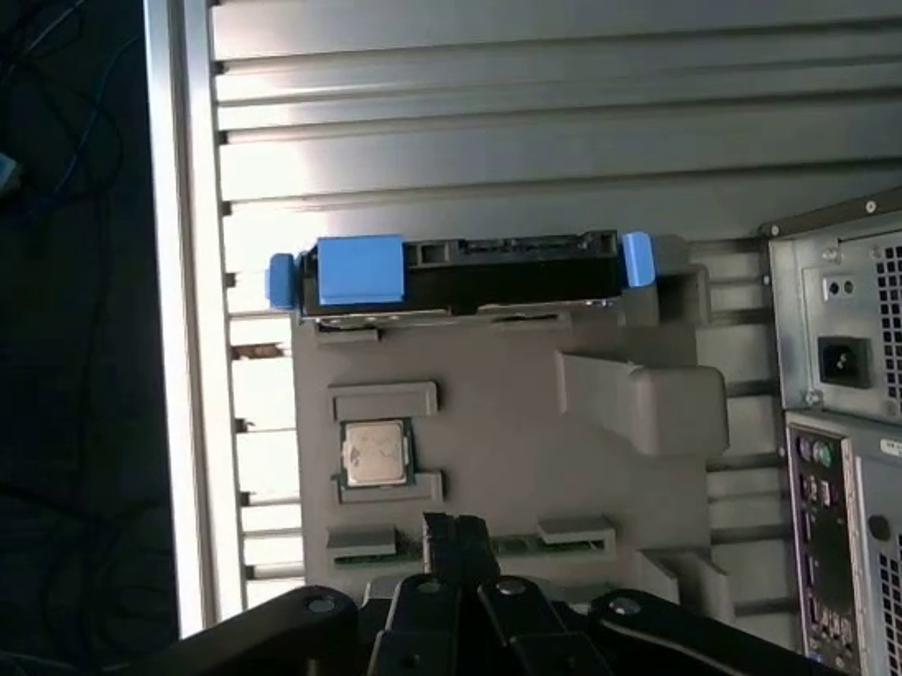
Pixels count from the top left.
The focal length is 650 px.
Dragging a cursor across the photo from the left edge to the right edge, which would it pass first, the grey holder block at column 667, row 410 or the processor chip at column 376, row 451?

the processor chip

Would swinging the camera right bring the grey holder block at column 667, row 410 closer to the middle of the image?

yes

